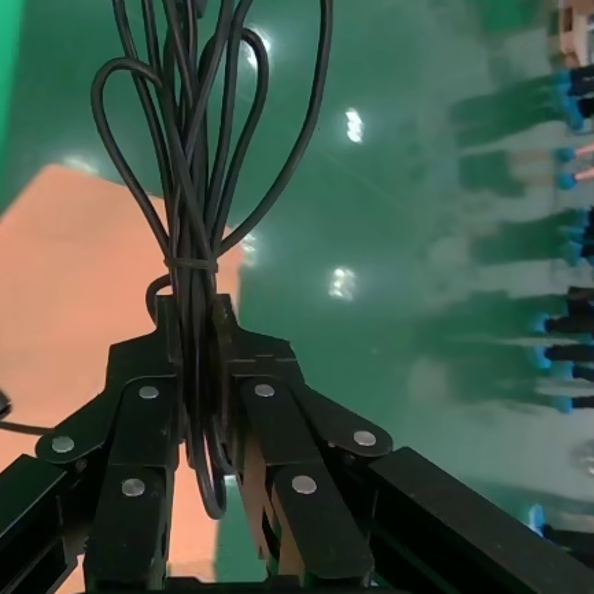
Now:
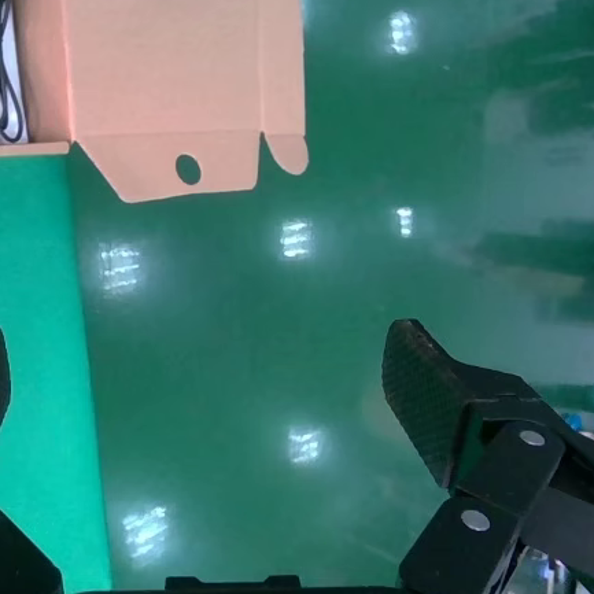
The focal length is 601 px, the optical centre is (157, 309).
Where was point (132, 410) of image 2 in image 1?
out of view
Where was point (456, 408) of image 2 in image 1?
on the gripper
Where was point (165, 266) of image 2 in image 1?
out of view
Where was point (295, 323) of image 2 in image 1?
out of view
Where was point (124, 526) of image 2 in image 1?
out of view
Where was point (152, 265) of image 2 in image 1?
out of view
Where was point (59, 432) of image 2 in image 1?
out of view
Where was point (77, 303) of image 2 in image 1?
out of view
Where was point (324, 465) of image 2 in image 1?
out of view
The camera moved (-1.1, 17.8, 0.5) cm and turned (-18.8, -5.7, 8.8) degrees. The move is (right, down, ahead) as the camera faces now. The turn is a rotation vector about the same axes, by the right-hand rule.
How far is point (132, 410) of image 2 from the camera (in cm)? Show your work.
In image 1: out of view, so can't triangulate
Depth by eye ≈ 52.4 cm
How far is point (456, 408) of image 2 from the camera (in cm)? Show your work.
In image 1: it moves with the camera, so can't triangulate
Depth by eye ≈ 11.4 cm
